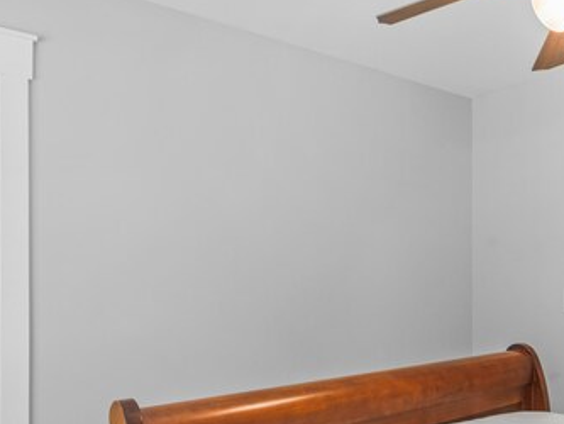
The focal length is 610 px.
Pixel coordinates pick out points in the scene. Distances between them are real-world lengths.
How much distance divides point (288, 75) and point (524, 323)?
1.90 meters

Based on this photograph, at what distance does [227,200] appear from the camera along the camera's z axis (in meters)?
2.78

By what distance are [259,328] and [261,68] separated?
1.20m

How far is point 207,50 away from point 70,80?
1.97 feet

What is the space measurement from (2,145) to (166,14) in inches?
33.4

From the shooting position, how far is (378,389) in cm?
205

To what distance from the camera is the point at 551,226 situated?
325cm

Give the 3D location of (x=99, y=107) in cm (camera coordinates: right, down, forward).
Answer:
(-68, -39, 250)

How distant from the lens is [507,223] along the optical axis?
138 inches

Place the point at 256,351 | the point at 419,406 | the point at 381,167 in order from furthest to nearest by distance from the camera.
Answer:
1. the point at 381,167
2. the point at 256,351
3. the point at 419,406

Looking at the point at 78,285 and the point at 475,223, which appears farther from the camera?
the point at 475,223

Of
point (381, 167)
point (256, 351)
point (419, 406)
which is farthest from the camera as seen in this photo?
point (381, 167)

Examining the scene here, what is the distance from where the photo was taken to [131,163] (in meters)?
2.55

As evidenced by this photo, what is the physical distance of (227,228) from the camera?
2.78 metres

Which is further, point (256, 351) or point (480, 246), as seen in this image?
point (480, 246)

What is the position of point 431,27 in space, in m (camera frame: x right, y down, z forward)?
(0.68, -0.82, 2.76)

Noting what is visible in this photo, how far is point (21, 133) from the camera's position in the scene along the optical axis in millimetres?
2340

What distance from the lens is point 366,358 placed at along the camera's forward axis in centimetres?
318

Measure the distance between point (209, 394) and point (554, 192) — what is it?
2.13m

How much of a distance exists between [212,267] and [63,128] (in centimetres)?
79

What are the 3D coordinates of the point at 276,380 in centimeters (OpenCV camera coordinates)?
(-2, 80, 285)

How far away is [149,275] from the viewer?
100 inches
